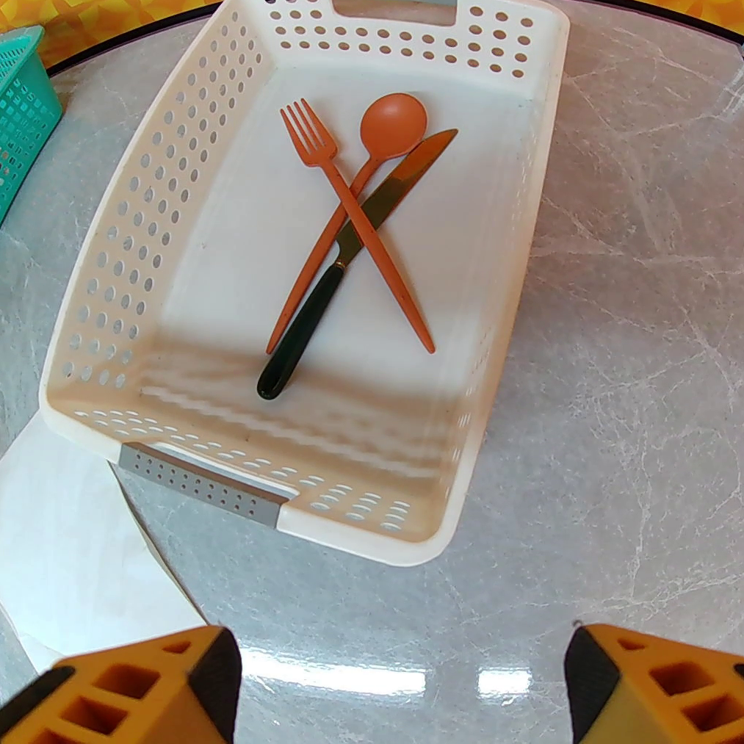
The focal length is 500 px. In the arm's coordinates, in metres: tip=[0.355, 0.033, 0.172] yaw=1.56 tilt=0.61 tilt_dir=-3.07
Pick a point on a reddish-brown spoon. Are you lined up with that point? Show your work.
Reddish-brown spoon: at (394, 125)
Spot straight below the gripper: (411, 560)
Gap right in the image ≈ -0.008 m
Gap up in the image ≈ 0.229 m
Image right, in the arm's axes = (cos(yaw), sin(yaw)) = (cos(1.56), sin(1.56)) = (0.011, 1.000)
Image up, in the arm's axes = (-sin(yaw), cos(yaw)) = (-1.000, 0.011)
Move = gap right × image right + gap up × image up = -0.008 × (0.011, 1.000) + 0.229 × (-1.000, 0.011) = (-0.229, -0.005) m
Target = tip + move = (0.355, 0.033) + (-0.229, -0.005) = (0.126, 0.028) m
Distance to move = √((-0.229)² + (-0.005)²) = 0.229 m
Lined up (within 0.02 m)? 0.229 ≥ 0.02, so no
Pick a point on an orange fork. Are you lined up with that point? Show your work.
Orange fork: at (394, 286)
Spot straight below the gripper: (411, 560)
Gap right in the image ≈ -0.009 m
Gap up in the image ≈ 0.128 m
Image right, in the arm's axes = (cos(yaw), sin(yaw)) = (cos(1.56), sin(1.56)) = (0.011, 1.000)
Image up, in the arm's axes = (-sin(yaw), cos(yaw)) = (-1.000, 0.011)
Move = gap right × image right + gap up × image up = -0.009 × (0.011, 1.000) + 0.128 × (-1.000, 0.011) = (-0.128, -0.008) m
Target = tip + move = (0.355, 0.033) + (-0.128, -0.008) = (0.227, 0.025) m
Distance to move = √((-0.128)² + (-0.008)²) = 0.128 m
Lined up (within 0.02 m)? 0.128 ≥ 0.02, so no
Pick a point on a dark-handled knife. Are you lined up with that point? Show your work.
Dark-handled knife: at (302, 326)
Spot straight below the gripper: (411, 560)
Gap right in the image ≈ -0.060 m
Gap up in the image ≈ 0.108 m
Image right, in the arm's axes = (cos(yaw), sin(yaw)) = (cos(1.56), sin(1.56)) = (0.011, 1.000)
Image up, in the arm's axes = (-sin(yaw), cos(yaw)) = (-1.000, 0.011)
Move = gap right × image right + gap up × image up = -0.060 × (0.011, 1.000) + 0.108 × (-1.000, 0.011) = (-0.109, -0.059) m
Target = tip + move = (0.355, 0.033) + (-0.109, -0.059) = (0.246, -0.026) m
Distance to move = √((-0.109)² + (-0.059)²) = 0.124 m
Lined up (within 0.02 m)? 0.124 ≥ 0.02, so no
